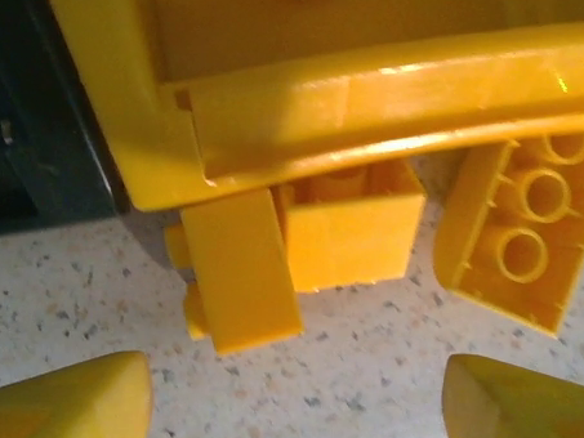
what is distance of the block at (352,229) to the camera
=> 11.2 cm or so.
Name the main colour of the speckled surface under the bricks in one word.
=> White
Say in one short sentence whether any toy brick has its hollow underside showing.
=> Yes, the brick on the right shows its hollow underside.
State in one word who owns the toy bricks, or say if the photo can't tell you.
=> Unknown
